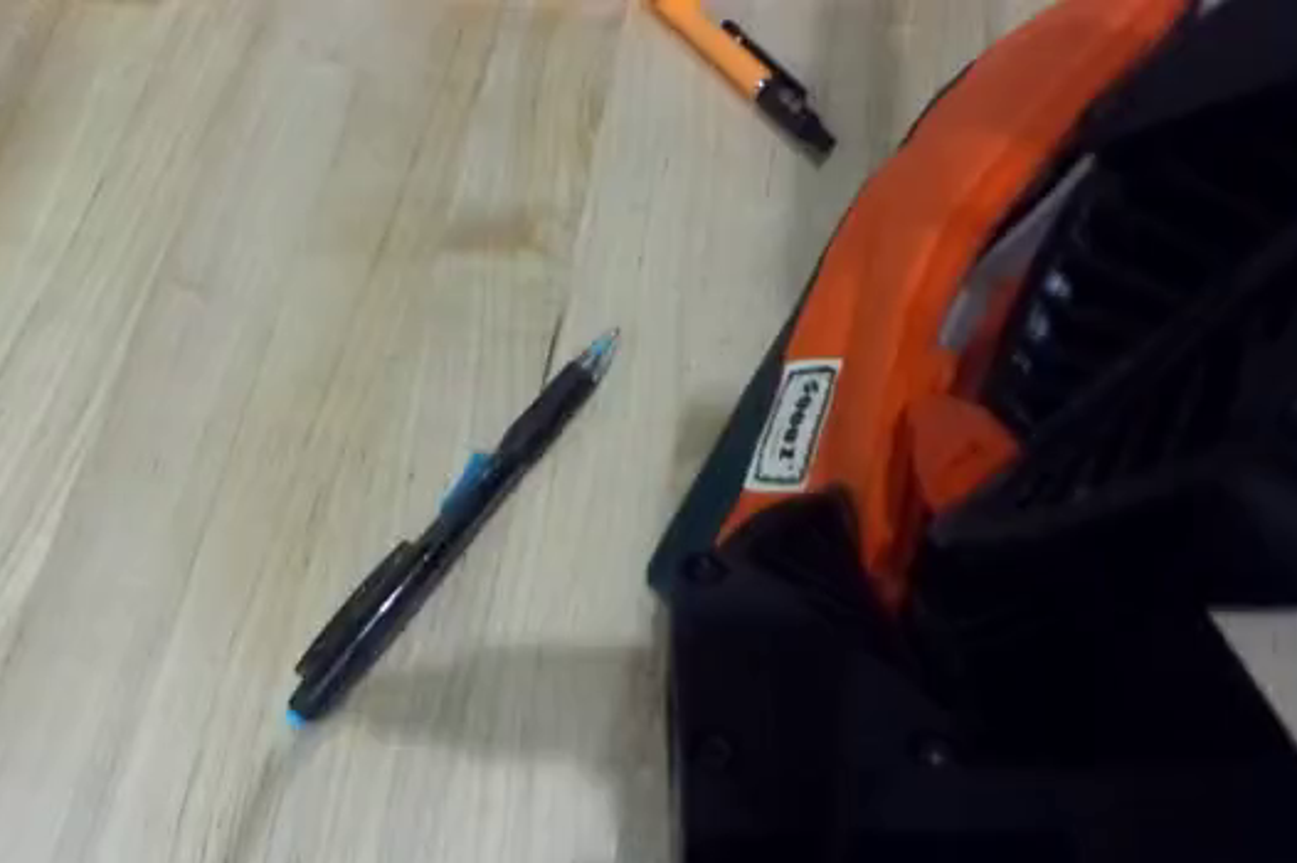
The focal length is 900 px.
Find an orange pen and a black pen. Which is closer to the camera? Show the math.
Orange pen: pixel (723, 45), depth ~ 31.7 cm
Black pen: pixel (395, 590), depth ~ 25.5 cm
Depths: 25.5 < 31.7
Closer to the camera: black pen
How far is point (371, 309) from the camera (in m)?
0.29
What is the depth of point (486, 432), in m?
0.28
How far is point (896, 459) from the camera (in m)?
0.18
